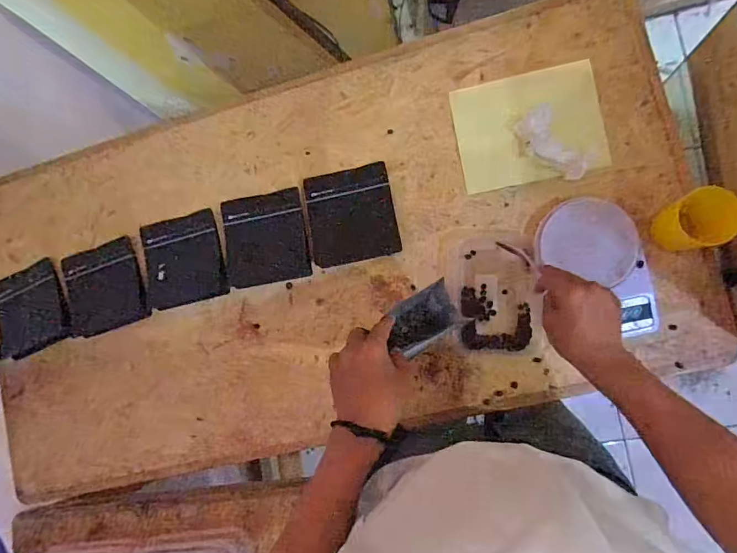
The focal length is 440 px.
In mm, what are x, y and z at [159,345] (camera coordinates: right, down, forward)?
(-348, 116, 752)

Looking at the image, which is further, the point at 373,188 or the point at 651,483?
the point at 373,188

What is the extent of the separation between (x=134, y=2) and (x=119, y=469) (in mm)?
1066

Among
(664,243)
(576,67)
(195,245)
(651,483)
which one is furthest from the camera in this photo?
(195,245)

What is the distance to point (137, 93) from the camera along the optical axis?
4.209 feet

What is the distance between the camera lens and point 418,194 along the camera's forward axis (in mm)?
685

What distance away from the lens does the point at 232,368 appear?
722 mm

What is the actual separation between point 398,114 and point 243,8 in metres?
0.78

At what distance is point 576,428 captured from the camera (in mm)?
608

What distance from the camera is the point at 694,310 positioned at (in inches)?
23.54

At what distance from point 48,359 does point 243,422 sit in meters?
0.37

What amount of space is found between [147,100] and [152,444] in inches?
40.02

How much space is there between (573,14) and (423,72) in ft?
0.78

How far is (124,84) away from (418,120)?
961 mm

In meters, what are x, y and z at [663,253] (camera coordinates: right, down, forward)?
(0.404, -0.031, 0.590)

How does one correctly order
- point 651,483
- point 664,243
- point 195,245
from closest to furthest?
point 651,483 → point 664,243 → point 195,245

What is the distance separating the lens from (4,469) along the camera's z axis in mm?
766

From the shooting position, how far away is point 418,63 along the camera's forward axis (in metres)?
0.70

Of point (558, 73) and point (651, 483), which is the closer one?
point (651, 483)

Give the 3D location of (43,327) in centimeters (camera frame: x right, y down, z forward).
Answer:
(-56.2, 8.8, 78.7)

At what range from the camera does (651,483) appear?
39.3 cm

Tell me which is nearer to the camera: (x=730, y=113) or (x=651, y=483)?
(x=651, y=483)

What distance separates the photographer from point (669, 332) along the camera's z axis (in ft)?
1.96
